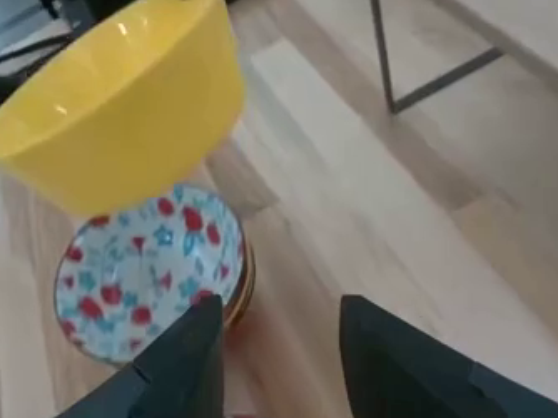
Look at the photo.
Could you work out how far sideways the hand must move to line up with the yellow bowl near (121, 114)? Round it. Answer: Best guess: 2 inches left.
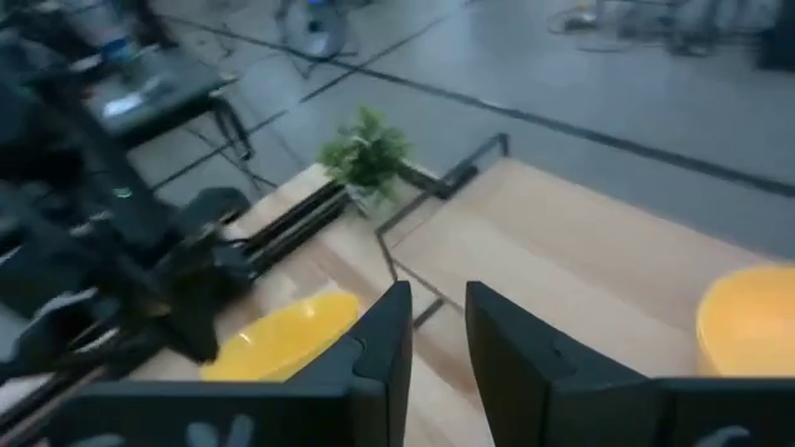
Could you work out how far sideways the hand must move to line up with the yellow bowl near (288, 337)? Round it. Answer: Best guess: 4 inches left.
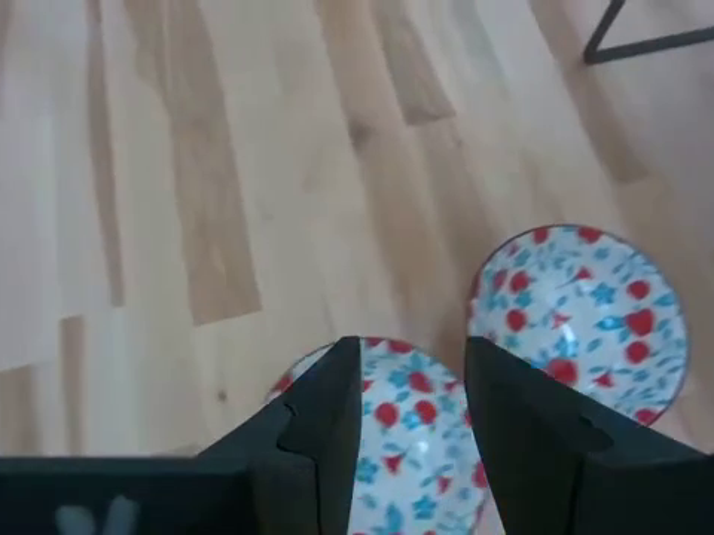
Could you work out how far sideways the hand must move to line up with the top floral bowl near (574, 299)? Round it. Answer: Best guess: 5 inches right.
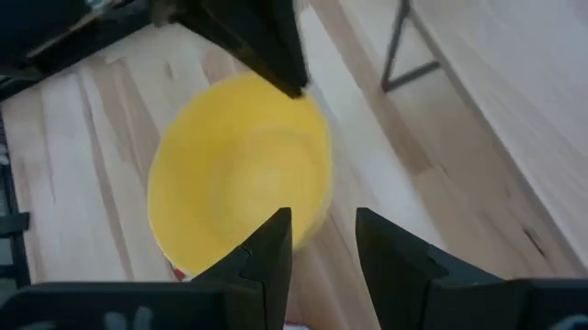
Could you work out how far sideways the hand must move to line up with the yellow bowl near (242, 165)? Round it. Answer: Best guess: 2 inches left.
